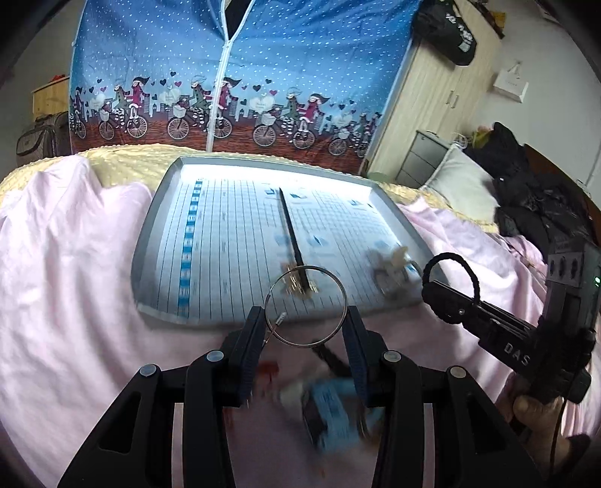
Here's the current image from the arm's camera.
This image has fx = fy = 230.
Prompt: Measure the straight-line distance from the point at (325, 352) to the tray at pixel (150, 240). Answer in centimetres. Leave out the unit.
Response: 19.5

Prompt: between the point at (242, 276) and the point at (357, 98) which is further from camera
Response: point at (357, 98)

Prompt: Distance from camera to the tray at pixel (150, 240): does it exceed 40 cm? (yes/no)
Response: no

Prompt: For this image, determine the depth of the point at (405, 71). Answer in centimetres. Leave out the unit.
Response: 78.7

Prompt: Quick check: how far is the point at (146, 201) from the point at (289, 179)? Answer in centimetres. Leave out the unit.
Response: 21.9

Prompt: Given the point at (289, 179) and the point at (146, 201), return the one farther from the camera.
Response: point at (289, 179)

